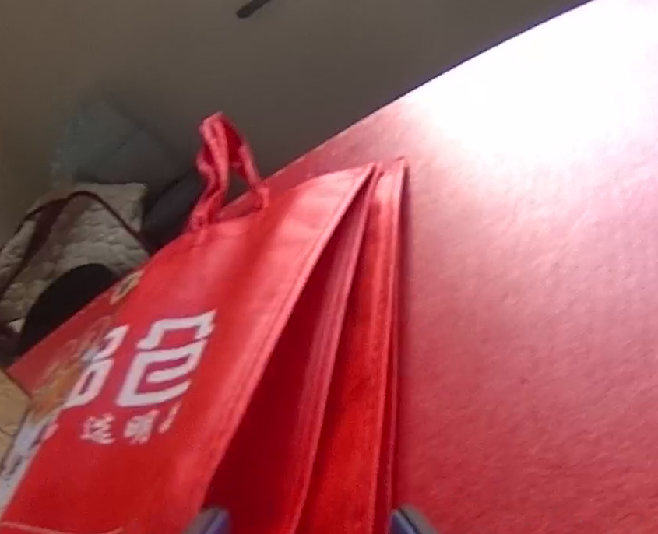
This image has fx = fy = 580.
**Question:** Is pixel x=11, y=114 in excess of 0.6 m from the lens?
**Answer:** yes

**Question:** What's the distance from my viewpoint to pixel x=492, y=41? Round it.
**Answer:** I'd estimate 1.1 m.

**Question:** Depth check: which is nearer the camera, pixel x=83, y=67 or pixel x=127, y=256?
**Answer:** Pixel x=127, y=256 is nearer.

